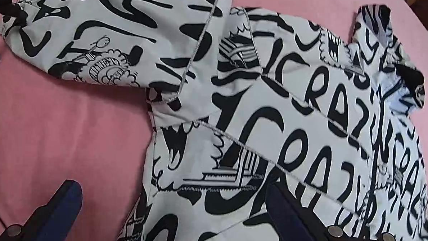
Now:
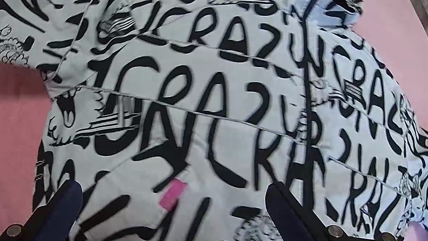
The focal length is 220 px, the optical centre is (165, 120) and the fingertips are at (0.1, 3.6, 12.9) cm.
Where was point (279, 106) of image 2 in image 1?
[356, 186]
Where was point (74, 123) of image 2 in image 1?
[179, 167]
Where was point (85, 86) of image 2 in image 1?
[206, 123]
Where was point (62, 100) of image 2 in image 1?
[170, 134]
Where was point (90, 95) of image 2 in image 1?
[209, 136]
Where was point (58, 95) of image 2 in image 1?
[166, 126]
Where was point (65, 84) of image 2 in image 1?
[181, 114]
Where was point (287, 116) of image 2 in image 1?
[358, 196]
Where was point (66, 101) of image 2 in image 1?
[175, 136]
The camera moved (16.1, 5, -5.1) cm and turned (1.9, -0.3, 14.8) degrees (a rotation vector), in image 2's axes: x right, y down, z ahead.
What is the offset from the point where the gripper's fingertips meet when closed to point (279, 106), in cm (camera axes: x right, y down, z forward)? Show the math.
In image 1: (356, 186)
Lens distortion: too large to triangulate
Estimated depth ≈ 28.2 cm
Right of the camera ≈ 16.2 cm
Down from the camera ≈ -2.0 cm
From the fingertips = (right, down, depth) - fingertips = (16.2, -2.0, 28.2) - (0.1, 3.6, 12.9) = (16.1, -5.6, 15.3) cm
Between the fingers? no
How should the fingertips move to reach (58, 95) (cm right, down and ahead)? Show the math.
In image 1: (166, 126)
Lens distortion: too large to triangulate
Estimated depth ≈ 29.2 cm
Right of the camera ≈ -15.6 cm
Down from the camera ≈ -3.6 cm
From the fingertips = (right, down, depth) - fingertips = (-15.6, -3.6, 29.2) - (0.1, 3.6, 12.9) = (-15.7, -7.2, 16.3) cm
Between the fingers? no
